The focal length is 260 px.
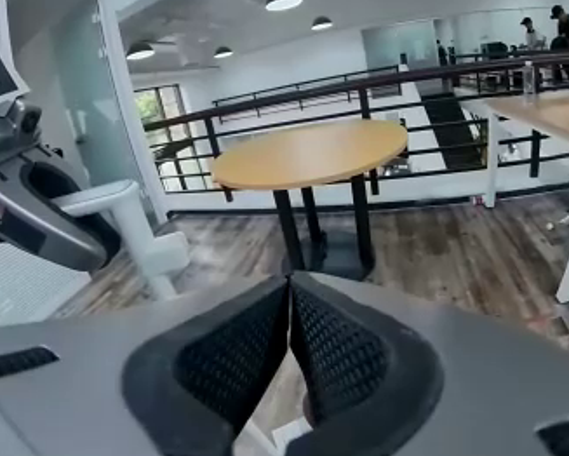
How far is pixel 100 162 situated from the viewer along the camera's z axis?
238.5 centimetres

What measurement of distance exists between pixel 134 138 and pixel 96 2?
1.310m

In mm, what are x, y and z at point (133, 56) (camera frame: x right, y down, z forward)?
(-2595, -2642, 3372)

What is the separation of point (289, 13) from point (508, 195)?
6511 mm

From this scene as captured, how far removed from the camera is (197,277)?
69.44 inches

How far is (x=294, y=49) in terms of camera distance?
5.778 meters

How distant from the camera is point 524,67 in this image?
0.895 m

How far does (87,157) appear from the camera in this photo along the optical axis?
7.900ft

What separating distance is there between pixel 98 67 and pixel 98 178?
1.191m

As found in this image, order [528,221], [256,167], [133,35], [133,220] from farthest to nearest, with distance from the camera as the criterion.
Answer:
[133,35] > [528,221] > [256,167] > [133,220]

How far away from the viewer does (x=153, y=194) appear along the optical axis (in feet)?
7.960

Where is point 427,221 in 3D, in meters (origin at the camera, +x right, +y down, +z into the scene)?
(0.960, 0.000, 1.684)

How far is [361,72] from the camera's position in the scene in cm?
567.2

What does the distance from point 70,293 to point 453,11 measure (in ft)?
27.559

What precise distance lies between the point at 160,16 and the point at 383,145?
5948 millimetres

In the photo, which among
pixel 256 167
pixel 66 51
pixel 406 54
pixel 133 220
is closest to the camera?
pixel 133 220

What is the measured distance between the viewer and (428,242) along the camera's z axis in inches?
59.95

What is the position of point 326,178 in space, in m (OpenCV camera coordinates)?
(0.139, -0.160, 0.859)

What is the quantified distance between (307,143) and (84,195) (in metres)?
1.188

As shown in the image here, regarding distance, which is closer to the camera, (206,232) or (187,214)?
(206,232)

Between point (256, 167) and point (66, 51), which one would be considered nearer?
point (256, 167)

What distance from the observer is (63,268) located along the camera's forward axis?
1.697m

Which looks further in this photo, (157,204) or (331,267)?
(157,204)
